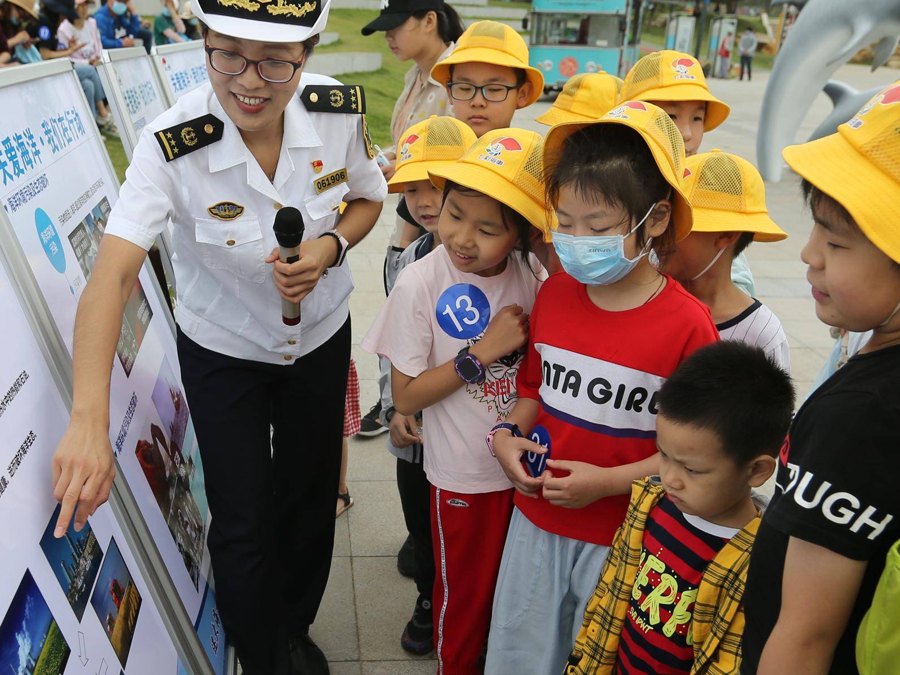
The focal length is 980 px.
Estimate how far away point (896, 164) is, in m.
1.243
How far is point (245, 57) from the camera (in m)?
1.876
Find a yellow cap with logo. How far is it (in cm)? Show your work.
Pixel: (652, 137)
Edge pixels: (551, 126), (688, 187)
Span in pixels = √((688 − 551)² + (187 − 126)²) = 150 px
Real span ≈ 26.4 cm
Depth = focal length × real span / span in pixels = 980 × 26.4 / 150 = 172.5 cm
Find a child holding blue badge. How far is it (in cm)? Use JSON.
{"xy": [584, 450], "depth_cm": 189.5}
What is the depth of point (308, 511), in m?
2.432
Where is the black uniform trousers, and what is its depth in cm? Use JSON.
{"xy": [269, 497], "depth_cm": 222.1}
